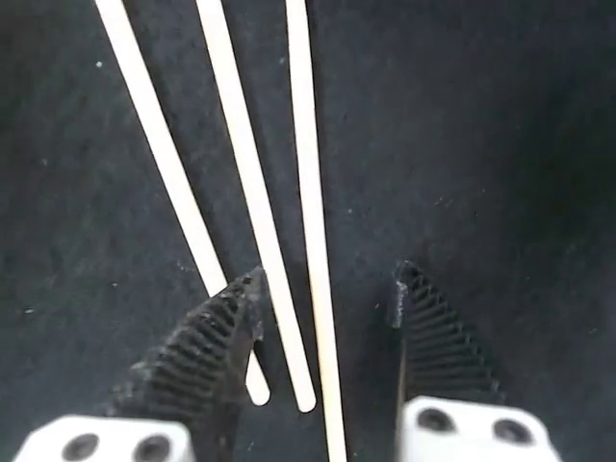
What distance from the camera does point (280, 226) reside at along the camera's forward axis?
13.2cm

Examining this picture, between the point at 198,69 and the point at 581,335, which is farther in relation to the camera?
the point at 581,335

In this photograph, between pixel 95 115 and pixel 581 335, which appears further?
pixel 581 335

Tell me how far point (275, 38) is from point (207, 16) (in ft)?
0.061

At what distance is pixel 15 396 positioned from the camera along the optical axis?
0.135 m

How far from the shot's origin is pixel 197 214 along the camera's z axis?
0.128 m

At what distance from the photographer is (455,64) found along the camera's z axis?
0.413 ft

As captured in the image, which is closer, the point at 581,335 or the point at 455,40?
the point at 455,40

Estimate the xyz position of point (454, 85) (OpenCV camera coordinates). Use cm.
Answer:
(4.4, -4.1, 12.7)

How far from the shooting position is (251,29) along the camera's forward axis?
0.390 ft

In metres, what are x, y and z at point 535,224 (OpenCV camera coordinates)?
(0.074, 0.000, 0.139)

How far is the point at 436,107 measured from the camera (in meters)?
0.128

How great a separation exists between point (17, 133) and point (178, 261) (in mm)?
55

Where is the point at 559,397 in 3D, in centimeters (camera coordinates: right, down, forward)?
(9.1, 6.1, 15.5)

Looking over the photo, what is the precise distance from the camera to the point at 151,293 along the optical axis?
5.20 inches

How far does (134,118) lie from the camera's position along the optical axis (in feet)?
0.396

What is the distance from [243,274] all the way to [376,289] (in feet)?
0.140

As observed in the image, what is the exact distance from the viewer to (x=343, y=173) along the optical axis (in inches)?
5.11

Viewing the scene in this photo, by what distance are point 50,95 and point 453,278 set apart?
129 mm

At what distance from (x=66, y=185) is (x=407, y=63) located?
102mm
